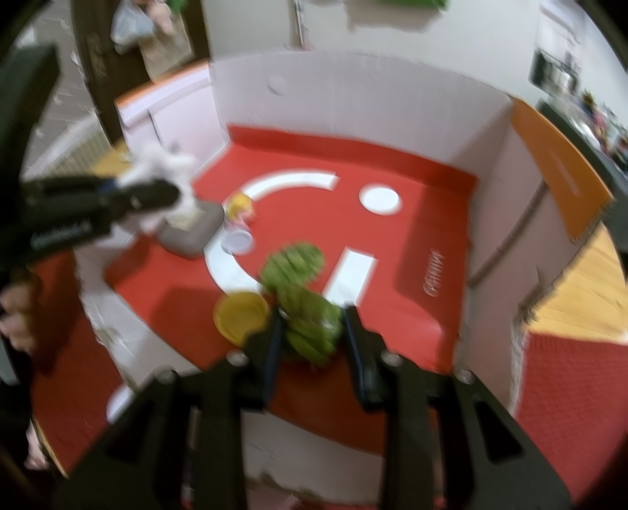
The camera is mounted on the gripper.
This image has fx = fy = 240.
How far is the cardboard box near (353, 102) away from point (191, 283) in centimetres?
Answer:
17.6 cm
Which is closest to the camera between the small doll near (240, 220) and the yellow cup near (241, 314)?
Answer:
The yellow cup
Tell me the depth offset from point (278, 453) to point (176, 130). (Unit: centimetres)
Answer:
10.3 cm
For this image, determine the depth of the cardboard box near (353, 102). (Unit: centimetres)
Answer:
15.9 cm
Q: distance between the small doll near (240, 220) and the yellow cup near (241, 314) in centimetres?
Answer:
6.6 cm
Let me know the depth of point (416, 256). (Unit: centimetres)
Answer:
14.7 cm
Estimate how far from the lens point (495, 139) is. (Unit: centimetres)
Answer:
12.3 cm
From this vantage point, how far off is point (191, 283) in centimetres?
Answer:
14.4 cm
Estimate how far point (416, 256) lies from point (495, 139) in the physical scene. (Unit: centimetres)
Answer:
10.8 cm
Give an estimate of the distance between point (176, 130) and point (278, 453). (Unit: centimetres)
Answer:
26.1 cm
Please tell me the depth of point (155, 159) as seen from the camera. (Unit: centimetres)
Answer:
12.7 cm
